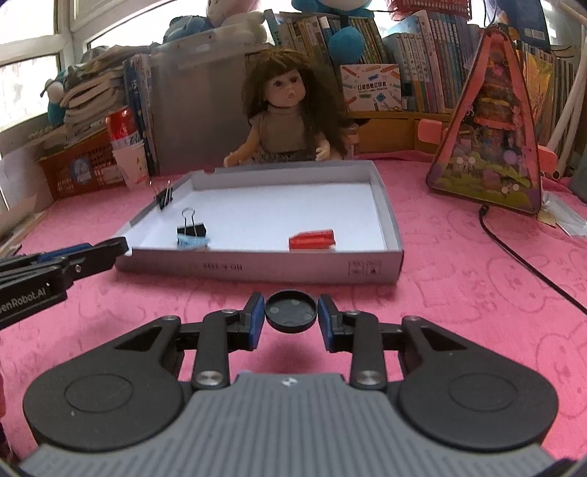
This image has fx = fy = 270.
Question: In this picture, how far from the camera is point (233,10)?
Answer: 46.3 centimetres.

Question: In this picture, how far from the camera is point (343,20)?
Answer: 42.7 centimetres.

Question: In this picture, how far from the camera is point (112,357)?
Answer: 5.6 centimetres.

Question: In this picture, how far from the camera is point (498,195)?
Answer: 29.7 centimetres.

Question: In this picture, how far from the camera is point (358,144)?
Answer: 50.4 centimetres.

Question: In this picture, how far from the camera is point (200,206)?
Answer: 38.7 centimetres.

